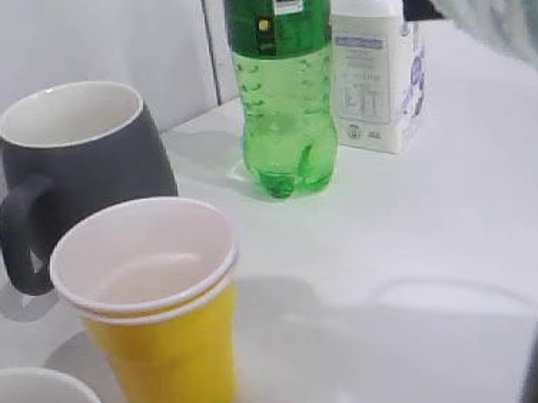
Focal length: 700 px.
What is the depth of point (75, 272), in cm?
26.9
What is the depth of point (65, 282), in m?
0.256
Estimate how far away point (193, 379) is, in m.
0.285
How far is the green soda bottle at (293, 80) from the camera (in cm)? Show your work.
Physical span ~ 5.6 cm
Edge pixels: (238, 83), (332, 78)
Apparent span = sqrt((332 - 238)**2 + (83 - 78)**2) = 94 px
Distance from the camera = focal length * physical span / apparent span = 700 * 5.6 / 94 = 41.7 cm
